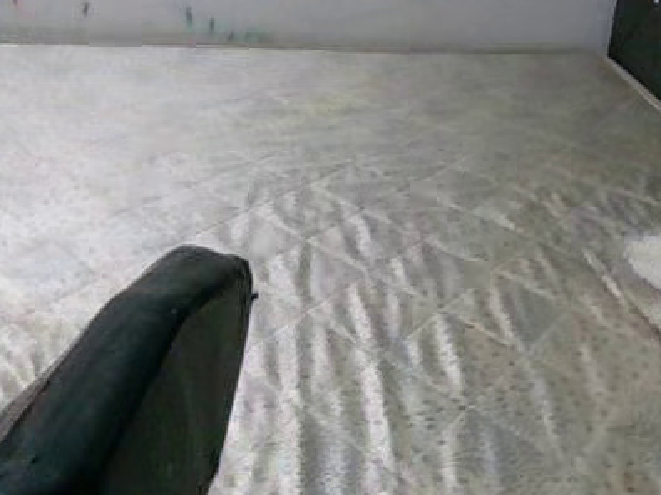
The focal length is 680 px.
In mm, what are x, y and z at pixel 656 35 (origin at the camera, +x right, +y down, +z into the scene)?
(567, -368, 1114)

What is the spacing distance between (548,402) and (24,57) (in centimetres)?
106.5

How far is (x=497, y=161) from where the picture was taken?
0.941m

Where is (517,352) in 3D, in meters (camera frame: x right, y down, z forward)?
(0.179, 0.100, 0.632)

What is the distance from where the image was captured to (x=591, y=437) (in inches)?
21.67

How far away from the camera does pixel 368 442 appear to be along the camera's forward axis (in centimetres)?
54.7

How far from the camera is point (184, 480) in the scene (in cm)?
8.2

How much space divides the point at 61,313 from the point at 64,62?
67.8 centimetres

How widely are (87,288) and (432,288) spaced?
347mm

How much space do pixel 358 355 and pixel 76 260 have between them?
0.328m

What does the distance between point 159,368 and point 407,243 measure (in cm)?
71.4

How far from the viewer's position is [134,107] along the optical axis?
1063 millimetres

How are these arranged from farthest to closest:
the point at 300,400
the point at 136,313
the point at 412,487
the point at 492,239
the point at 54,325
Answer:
the point at 492,239, the point at 54,325, the point at 300,400, the point at 412,487, the point at 136,313

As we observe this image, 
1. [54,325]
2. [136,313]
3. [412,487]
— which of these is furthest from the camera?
[54,325]

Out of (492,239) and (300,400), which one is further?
(492,239)

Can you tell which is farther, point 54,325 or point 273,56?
point 273,56

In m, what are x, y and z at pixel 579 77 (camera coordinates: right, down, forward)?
(0.462, -0.314, 1.208)

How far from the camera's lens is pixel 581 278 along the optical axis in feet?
2.375

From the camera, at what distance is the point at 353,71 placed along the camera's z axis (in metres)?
1.209

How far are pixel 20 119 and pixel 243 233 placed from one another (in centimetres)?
44.7

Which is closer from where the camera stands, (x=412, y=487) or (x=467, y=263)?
(x=412, y=487)

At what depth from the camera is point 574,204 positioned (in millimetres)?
850

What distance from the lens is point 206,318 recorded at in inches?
3.34
